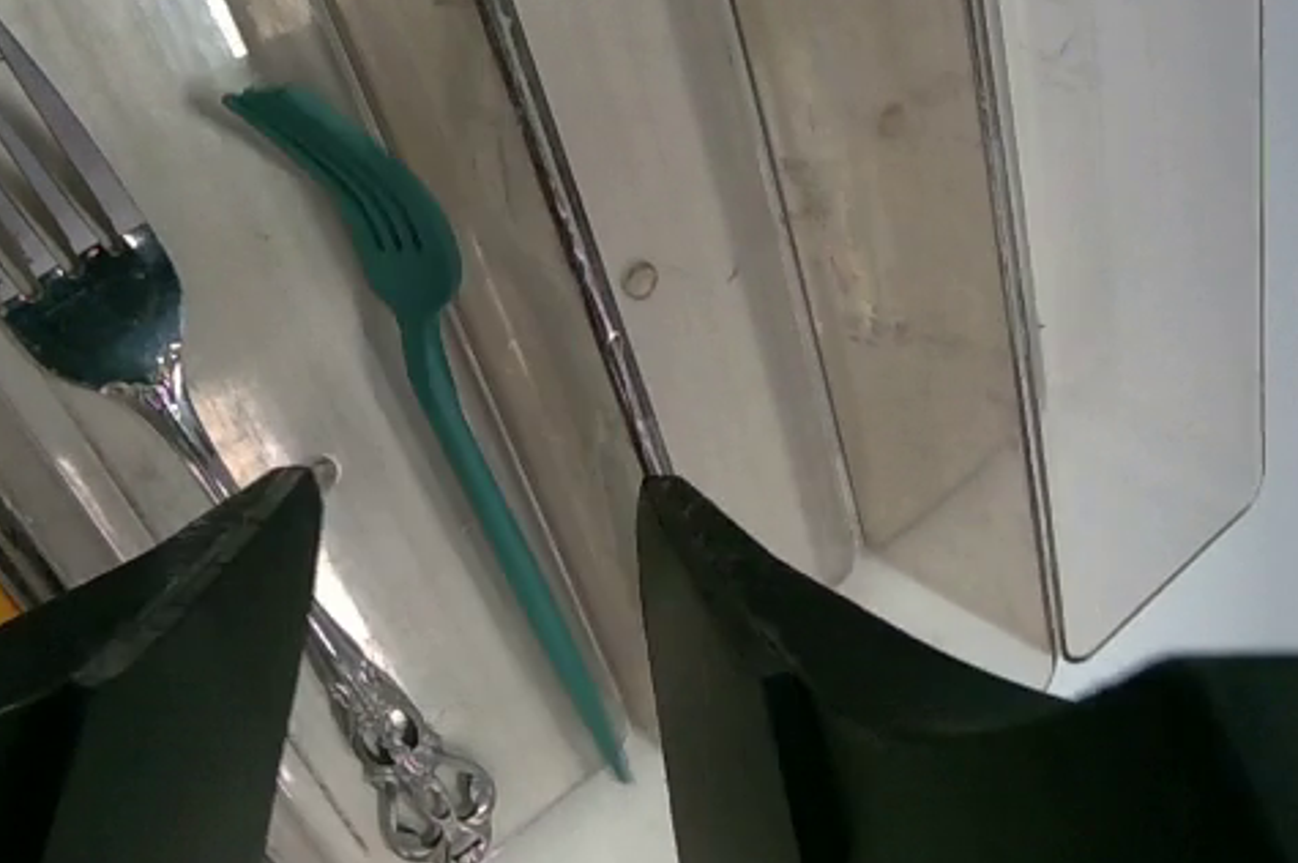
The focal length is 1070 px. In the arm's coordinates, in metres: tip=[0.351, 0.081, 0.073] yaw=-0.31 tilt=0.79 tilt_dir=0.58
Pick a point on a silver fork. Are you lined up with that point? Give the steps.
Silver fork: pixel (94, 301)
Going straight down, the gripper lands at: (322, 388)
Error right in the picture ≈ -0.038 m
Error up in the picture ≈ 0.020 m
Picture right, in the arm's axes = (cos(yaw), sin(yaw)) = (cos(-0.31), sin(-0.31)) = (0.952, -0.305)
Picture up, in the arm's axes = (-sin(yaw), cos(yaw)) = (0.305, 0.952)
Move = error right * picture right + error up * picture up = -0.038 * (0.952, -0.305) + 0.020 * (0.305, 0.952) = (-0.030, 0.031) m
New position = tip + move = (0.351, 0.081) + (-0.030, 0.031) = (0.321, 0.112) m
Length of the move = sqrt((-0.030)^2 + 0.031^2) = 0.043 m
Lined up (within 0.02 m)? 0.043 >= 0.02, so no
